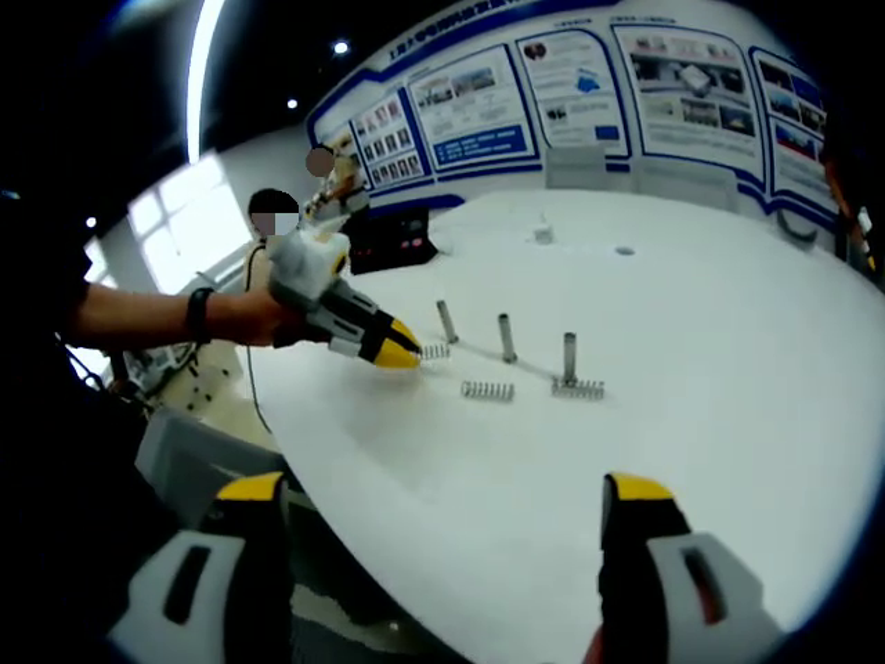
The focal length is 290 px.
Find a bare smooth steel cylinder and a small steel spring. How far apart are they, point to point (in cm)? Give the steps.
Bare smooth steel cylinder: pixel (502, 318), depth ≈ 28.5 cm
Small steel spring: pixel (472, 388), depth ≈ 29.8 cm
Offset across the image ≈ 7.6 cm
Depth offset = 29.8 - 28.5 = 1.3 cm
Straight-line distance = √(offset across the image² + depth offset²) = √(7.6² + 1.3²) = 7.7 cm
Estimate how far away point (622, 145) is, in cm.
138.6
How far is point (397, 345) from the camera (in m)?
0.306
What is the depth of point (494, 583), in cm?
14.5
